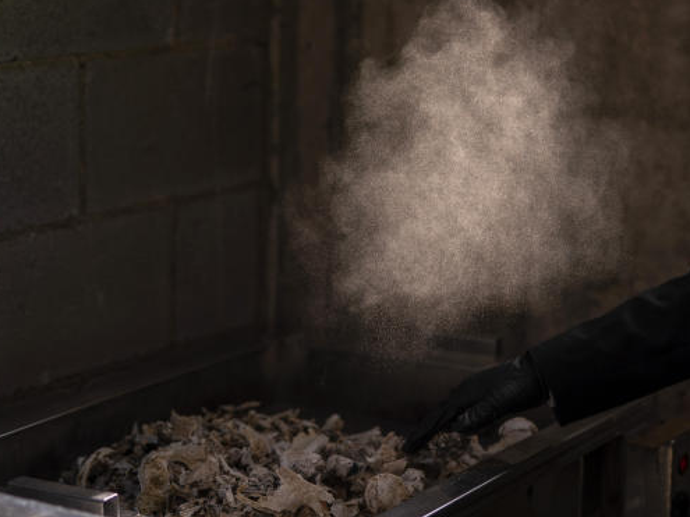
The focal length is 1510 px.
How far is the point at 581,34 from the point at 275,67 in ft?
1.81

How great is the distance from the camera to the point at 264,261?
8.95ft

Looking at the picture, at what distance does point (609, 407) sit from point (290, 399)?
0.80 meters

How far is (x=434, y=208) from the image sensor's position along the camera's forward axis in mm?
2553

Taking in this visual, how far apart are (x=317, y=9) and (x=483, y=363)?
0.72m

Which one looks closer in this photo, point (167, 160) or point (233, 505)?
point (233, 505)

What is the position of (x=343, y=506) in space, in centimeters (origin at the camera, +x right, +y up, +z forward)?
(0, -31, 193)

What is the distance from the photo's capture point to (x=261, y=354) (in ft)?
8.15

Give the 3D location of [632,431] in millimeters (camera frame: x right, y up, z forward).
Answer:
(415, -250, 2174)

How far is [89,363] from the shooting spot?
236cm

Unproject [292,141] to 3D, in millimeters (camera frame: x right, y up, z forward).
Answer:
(-94, 208, 2698)

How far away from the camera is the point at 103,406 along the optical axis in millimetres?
2152

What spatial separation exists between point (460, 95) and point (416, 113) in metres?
0.10

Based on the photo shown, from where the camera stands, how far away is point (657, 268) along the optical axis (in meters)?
2.45

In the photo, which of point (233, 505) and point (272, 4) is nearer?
point (233, 505)

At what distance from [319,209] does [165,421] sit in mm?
595

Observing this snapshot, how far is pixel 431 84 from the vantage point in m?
2.57

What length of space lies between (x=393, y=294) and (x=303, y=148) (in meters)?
0.32

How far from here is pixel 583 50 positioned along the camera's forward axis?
2.45 meters

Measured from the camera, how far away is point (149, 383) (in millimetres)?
2235
